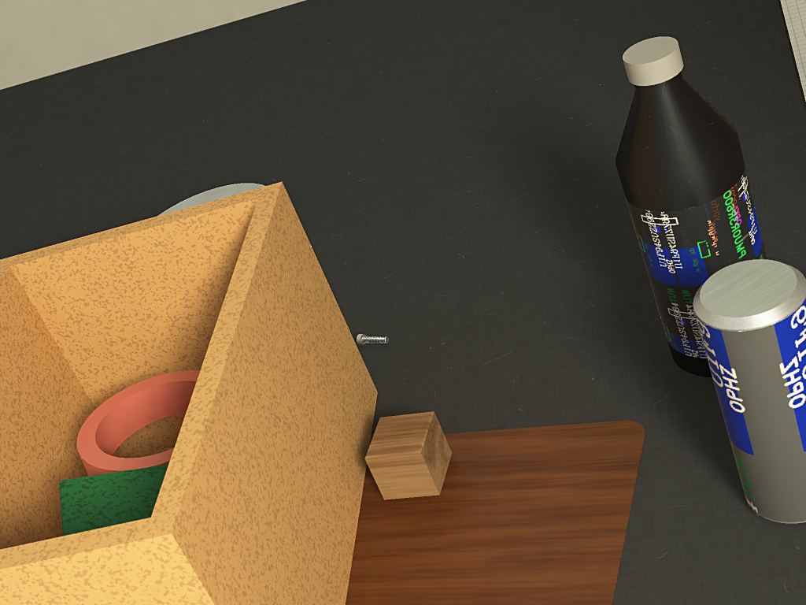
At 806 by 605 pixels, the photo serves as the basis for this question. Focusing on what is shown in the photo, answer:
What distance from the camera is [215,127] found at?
1374 mm

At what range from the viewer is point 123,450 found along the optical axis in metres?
0.915

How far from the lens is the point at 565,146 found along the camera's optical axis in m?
1.075

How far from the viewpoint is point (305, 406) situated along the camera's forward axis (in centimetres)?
74.1

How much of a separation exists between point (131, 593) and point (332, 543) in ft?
0.583

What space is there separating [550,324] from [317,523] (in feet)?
0.796

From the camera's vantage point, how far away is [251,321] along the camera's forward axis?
0.694 m

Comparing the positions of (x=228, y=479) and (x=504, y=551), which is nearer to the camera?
(x=228, y=479)

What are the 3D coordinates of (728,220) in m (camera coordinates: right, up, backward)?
(0.179, 0.045, -0.721)

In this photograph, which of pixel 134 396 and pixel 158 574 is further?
pixel 134 396

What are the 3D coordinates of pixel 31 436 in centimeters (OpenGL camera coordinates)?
(-23.0, -8.3, -80.9)

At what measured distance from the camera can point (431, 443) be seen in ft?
2.541

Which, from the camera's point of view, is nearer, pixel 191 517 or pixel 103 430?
pixel 191 517

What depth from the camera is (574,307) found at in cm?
88.6

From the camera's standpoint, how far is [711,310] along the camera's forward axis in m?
0.609

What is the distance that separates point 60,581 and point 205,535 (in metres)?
0.066
